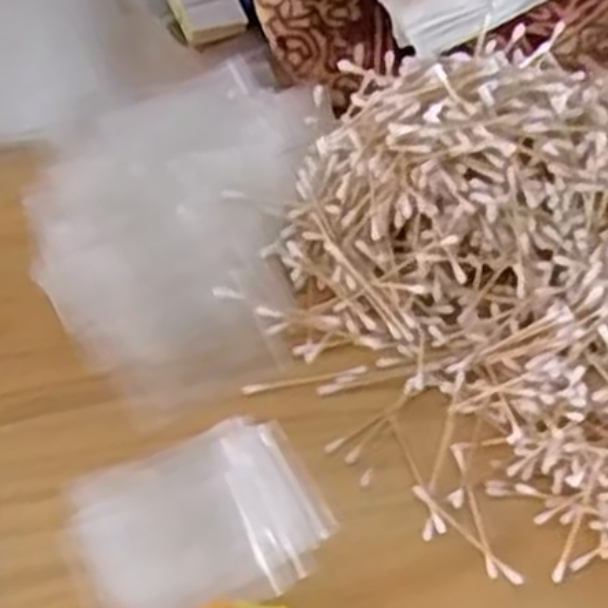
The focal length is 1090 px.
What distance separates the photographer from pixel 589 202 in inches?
24.08

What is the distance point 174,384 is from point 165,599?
11.8 cm

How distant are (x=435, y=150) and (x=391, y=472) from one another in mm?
180

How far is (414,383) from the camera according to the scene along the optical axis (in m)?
0.61

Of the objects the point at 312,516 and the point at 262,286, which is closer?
the point at 312,516

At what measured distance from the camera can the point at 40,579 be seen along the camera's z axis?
1.759 feet

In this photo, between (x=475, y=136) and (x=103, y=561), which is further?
(x=475, y=136)

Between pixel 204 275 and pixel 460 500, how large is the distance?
0.629ft

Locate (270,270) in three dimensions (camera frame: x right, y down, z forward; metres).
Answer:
(-0.020, -0.019, 0.635)

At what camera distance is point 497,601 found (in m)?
0.55

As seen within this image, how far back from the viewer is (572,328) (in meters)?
0.57

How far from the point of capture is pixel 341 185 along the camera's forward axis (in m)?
0.64

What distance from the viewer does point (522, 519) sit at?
57.3 cm

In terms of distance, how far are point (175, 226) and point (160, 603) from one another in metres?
0.22

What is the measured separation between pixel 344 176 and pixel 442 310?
3.82 inches

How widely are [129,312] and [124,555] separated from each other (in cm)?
14.5

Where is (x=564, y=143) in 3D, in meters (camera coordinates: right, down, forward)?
(0.143, -0.088, 0.612)

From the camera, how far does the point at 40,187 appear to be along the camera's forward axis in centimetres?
64.4

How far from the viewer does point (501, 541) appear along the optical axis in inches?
22.27

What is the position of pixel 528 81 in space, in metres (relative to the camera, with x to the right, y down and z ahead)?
(0.126, -0.125, 0.626)

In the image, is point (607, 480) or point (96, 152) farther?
point (96, 152)
